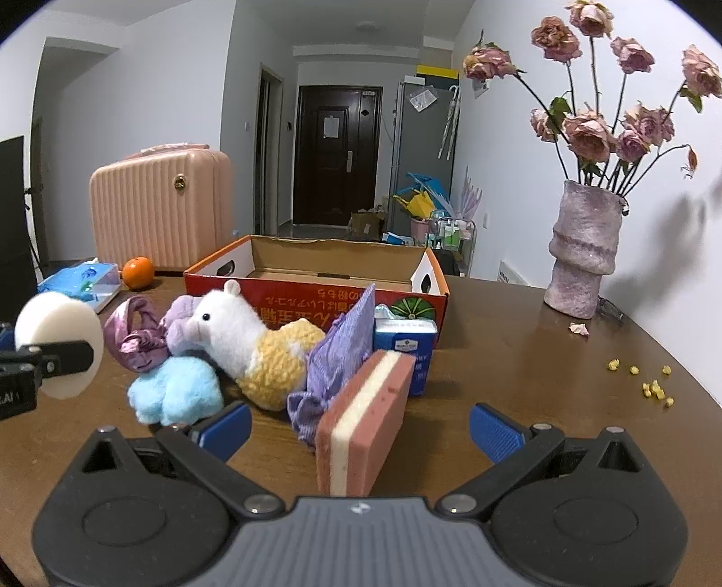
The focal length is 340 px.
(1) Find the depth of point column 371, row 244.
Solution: about 0.573 meters
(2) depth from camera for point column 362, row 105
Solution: about 3.964 meters
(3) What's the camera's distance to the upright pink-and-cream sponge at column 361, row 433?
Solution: about 0.178 meters
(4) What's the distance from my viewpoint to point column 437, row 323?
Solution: about 0.384 meters
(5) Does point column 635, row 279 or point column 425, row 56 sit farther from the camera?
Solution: point column 425, row 56
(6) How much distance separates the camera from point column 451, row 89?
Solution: about 2.395 meters
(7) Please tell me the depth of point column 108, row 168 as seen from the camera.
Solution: about 0.468 meters
